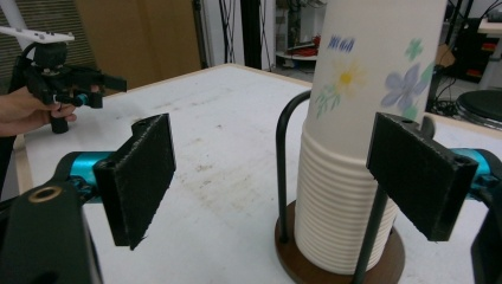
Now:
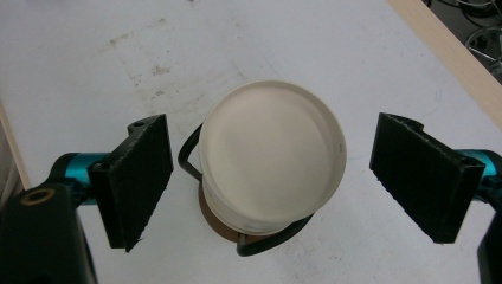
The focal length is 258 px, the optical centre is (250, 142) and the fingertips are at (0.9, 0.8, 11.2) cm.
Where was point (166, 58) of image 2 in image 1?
[207, 159]
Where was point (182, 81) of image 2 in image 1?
[227, 170]
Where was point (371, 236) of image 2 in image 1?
out of view
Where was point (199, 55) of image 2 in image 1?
[236, 152]
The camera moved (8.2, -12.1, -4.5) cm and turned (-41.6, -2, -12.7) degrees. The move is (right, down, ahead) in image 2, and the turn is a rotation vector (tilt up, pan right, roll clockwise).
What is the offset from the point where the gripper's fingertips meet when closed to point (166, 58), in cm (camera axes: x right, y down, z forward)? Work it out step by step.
Same point in image 1: (207, 159)
Lens distortion: small
With the camera's turn undone = (207, 159) rotated by (41.6, 2, 12.7) degrees = (228, -69)
Disparity in y = -69 - 58 = -127 px
Pixels from centre = -69 - 142 = -211 px
Depth = (focal length * move down - pixels from centre * move ahead) / disparity = (258 * (-12.1) - (-211) * (-4.5)) / (-127) = (-3121.8 - 949.5) / (-127) = -4071.3 / (-127) = 32.1 cm
Right of the camera = (x - centre x) * depth / focal length = (166 - 250) * 32.1 / 258 = -10.5 cm
Down from the camera = (y - centre y) * depth / focal length = (58 - 142) * 32.1 / 258 = -10.5 cm
From the fingertips = (right, down, depth) - fingertips = (-10.5, -10.5, 32.1) - (0.9, 0.8, 11.2) = (-11.4, -11.3, 20.9) cm
Between the fingers? no
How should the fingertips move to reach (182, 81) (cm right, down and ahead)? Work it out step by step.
Same point in image 1: (227, 170)
Lens distortion: small
With the camera's turn undone = (227, 170) rotated by (41.6, 2, 12.7) degrees = (250, -46)
Disparity in y = -46 - 81 = -127 px
Pixels from centre = -46 - 142 = -188 px
Depth = (focal length * move down - pixels from centre * move ahead) / disparity = (258 * (-12.1) - (-188) * (-4.5)) / (-127) = (-3121.8 - 846) / (-127) = -3967.8 / (-127) = 31.2 cm
Right of the camera = (x - centre x) * depth / focal length = (182 - 250) * 31.2 / 258 = -8.2 cm
Down from the camera = (y - centre y) * depth / focal length = (81 - 142) * 31.2 / 258 = -7.4 cm
From the fingertips = (right, down, depth) - fingertips = (-8.2, -7.4, 31.2) - (0.9, 0.8, 11.2) = (-9.1, -8.2, 20.0) cm
Between the fingers? no
